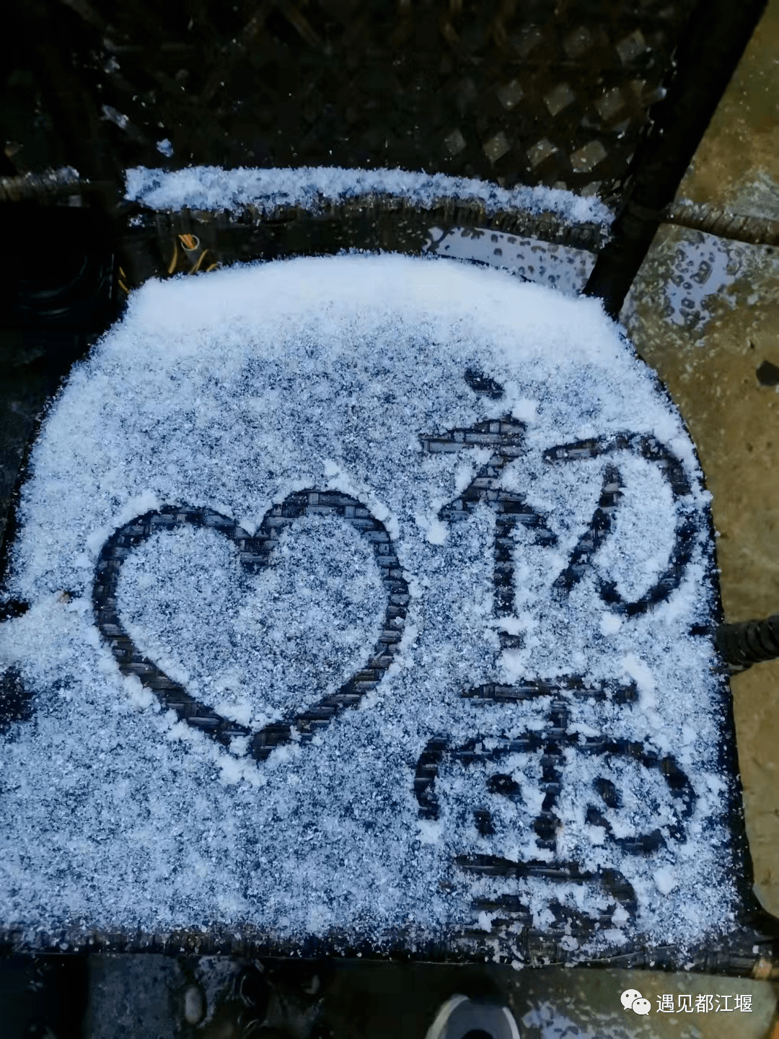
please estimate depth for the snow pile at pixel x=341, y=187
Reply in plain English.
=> In this image, the depth of the snow pile at pixel x=341, y=187 is roughly 72.2 cm.
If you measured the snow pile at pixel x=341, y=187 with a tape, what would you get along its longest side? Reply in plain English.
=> Taking its longest dimension, the snow pile at pixel x=341, y=187 measures about 37.0 cm.
